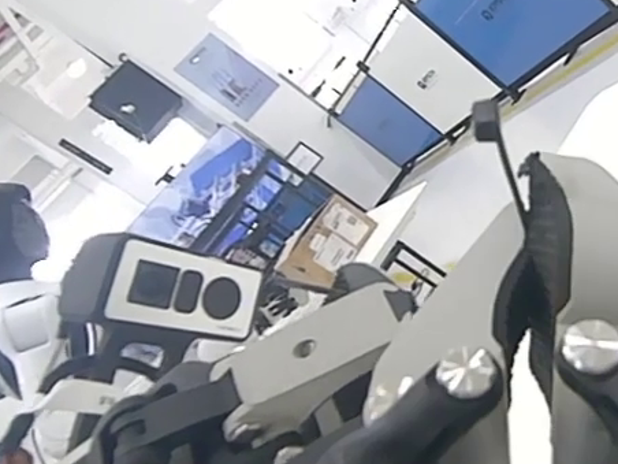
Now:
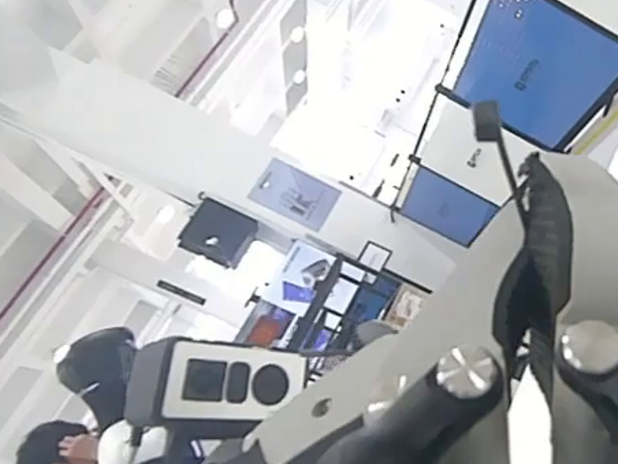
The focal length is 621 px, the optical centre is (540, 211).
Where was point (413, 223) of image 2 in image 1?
[350, 132]
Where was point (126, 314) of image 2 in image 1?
[18, 167]
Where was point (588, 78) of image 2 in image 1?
[556, 23]
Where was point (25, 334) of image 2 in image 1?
out of view
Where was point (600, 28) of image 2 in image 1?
out of view
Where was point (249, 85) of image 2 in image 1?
out of view
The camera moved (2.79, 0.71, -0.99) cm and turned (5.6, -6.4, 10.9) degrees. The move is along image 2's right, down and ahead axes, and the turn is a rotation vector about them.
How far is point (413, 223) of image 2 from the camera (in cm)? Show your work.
Same point in image 1: (350, 132)
Lens distortion: small
Corrected for the turn = (350, 132) rotated by (-5.6, 6.4, -10.9) degrees = (419, 224)
Shift in x = 419 - 413 = 6 px, too small to triangulate
Estimated depth: about 594.9 cm
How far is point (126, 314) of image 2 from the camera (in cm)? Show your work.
Same point in image 1: (18, 167)
Lens distortion: too large to triangulate
Estimated depth: about 665.5 cm
